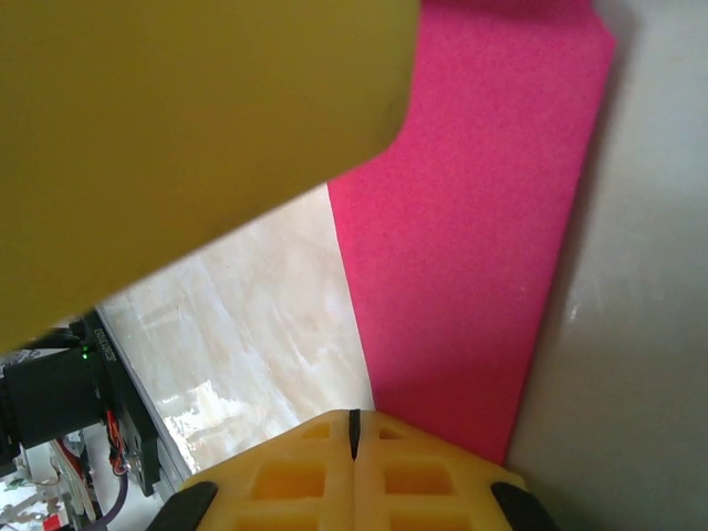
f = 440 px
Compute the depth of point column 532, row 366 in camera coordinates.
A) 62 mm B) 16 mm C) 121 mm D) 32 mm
A)
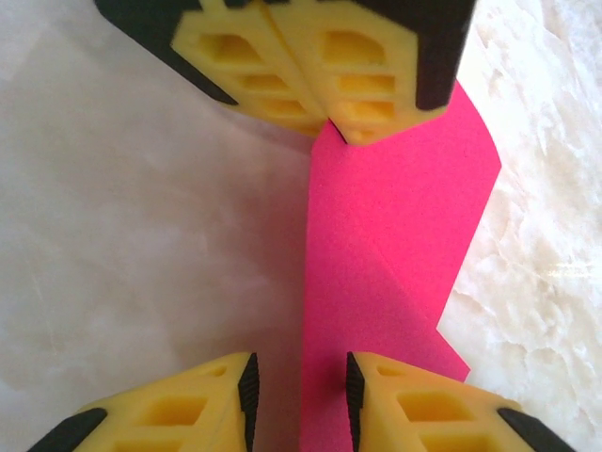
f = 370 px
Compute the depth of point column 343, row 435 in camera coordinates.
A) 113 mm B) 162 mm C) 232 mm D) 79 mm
A)
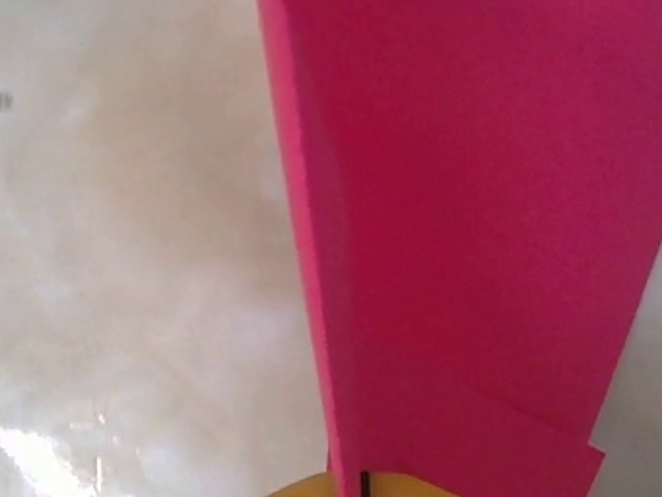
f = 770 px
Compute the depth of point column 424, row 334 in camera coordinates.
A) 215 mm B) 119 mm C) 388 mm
B)
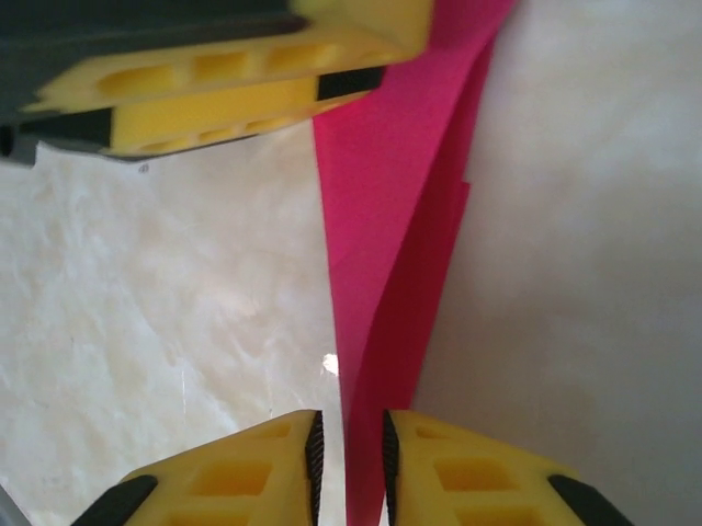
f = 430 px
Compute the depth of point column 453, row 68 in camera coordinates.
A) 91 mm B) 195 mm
A)
